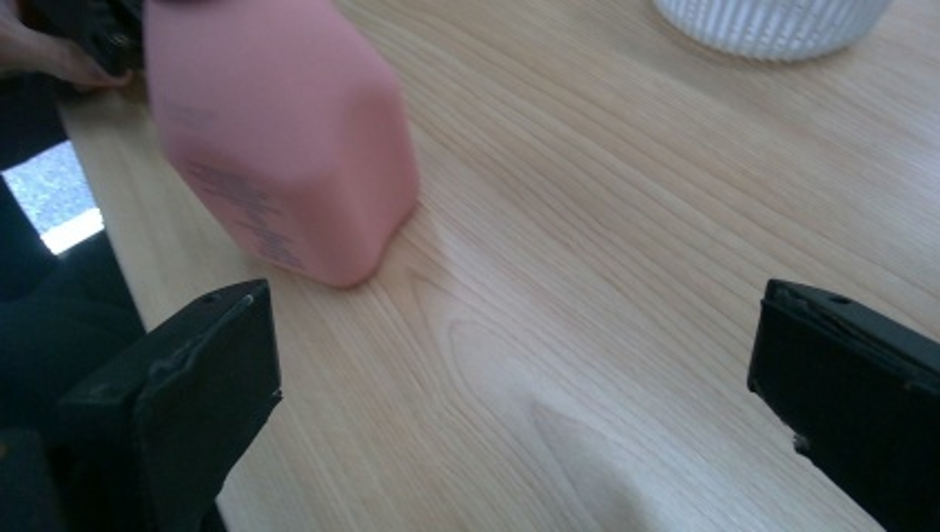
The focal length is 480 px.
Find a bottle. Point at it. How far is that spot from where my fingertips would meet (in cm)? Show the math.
Where the fingertips would meet: at (507, 293), depth ≈ 11.2 cm
Bottle: at (282, 134), depth ≈ 13.8 cm
Ahead = object depth − fingertip depth = 13.8 − 11.2 = 2.6 cm
Right of the fingertips ≈ -6.2 cm
Down from the fingertips ≈ -4.4 cm
Straight-line distance = √(ahead² + right² + down²) = √(2.6² + (-6.2)² + (-4.4)²) = 8.0 cm
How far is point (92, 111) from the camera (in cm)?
29.4
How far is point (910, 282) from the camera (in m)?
0.175
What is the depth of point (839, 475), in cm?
7.0
